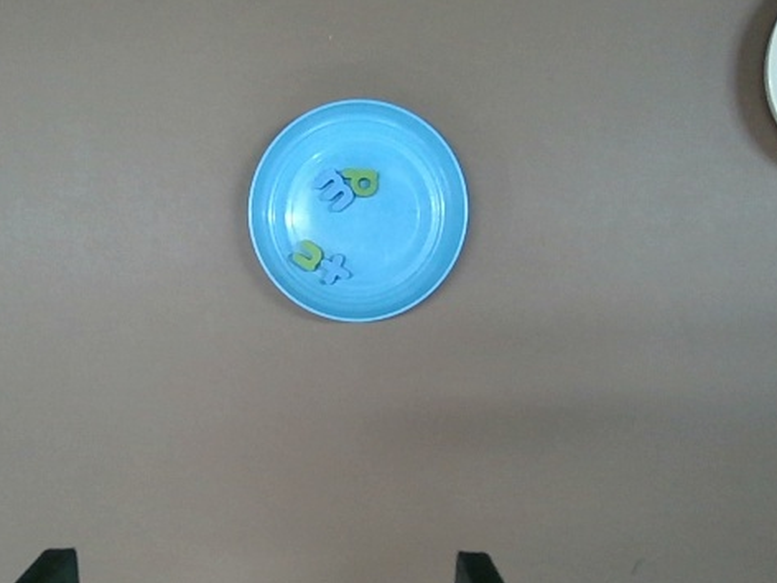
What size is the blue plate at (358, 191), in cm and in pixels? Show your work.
Physical span ≈ 19.9 cm
Opposite edges: (358, 99), (358, 320)
Apparent span = 320 − 99 = 221 px
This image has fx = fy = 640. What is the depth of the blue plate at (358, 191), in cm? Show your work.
Distance from the camera = focal length × physical span ÷ apparent span = 640 × 19.9 ÷ 221 = 57.6 cm
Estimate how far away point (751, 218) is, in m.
0.60
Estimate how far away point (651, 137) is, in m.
0.59
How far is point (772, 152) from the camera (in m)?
0.59
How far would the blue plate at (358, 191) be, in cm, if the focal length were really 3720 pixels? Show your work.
Distance from the camera = focal length × physical span ÷ apparent span = 3720 × 19.9 ÷ 221 = 335.0 cm
